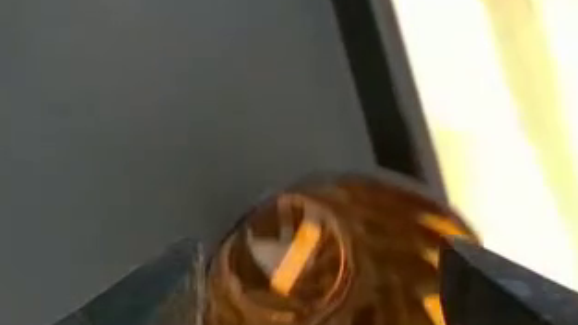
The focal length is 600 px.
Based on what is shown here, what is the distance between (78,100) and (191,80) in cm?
5.1

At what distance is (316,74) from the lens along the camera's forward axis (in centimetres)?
28.3

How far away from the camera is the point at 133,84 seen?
267 mm

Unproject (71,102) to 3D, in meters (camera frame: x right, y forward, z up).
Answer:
(-0.097, 0.262, 0.027)

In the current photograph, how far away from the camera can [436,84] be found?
297mm

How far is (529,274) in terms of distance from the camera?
0.299ft

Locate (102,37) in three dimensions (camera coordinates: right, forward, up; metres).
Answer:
(-0.084, 0.264, 0.056)

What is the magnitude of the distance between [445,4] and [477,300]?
229 mm

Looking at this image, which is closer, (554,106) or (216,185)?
(216,185)

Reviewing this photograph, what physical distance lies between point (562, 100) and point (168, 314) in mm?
287

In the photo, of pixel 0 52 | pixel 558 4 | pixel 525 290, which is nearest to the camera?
pixel 525 290

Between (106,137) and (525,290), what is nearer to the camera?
(525,290)

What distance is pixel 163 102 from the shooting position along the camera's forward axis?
10.62 inches

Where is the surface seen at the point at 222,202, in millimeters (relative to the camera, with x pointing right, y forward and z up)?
(-31, 276, -18)

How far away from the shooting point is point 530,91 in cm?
30.8

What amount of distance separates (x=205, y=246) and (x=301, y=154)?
6.2 cm

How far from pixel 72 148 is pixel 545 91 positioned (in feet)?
0.769

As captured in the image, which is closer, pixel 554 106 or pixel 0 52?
pixel 0 52

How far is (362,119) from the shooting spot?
11.31 inches

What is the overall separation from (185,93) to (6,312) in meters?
0.125

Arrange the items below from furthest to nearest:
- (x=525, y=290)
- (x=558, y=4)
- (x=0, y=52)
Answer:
(x=558, y=4), (x=0, y=52), (x=525, y=290)

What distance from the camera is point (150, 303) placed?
0.075m

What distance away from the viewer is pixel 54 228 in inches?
10.29
